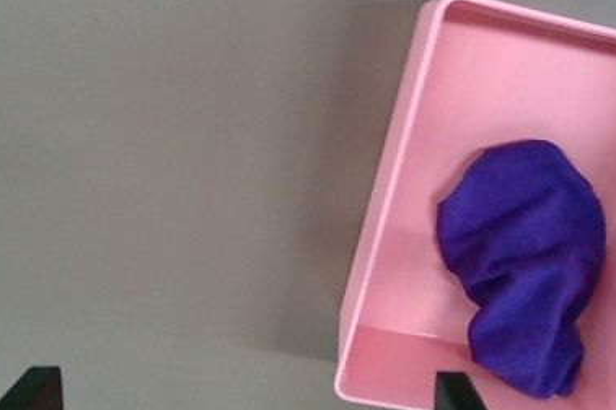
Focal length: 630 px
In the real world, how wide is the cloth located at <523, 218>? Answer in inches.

Looks like 5.0 in.

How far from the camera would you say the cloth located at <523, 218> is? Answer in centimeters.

I'd estimate 53.7 cm.

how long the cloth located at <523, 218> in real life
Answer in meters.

Maybe 0.232 m.

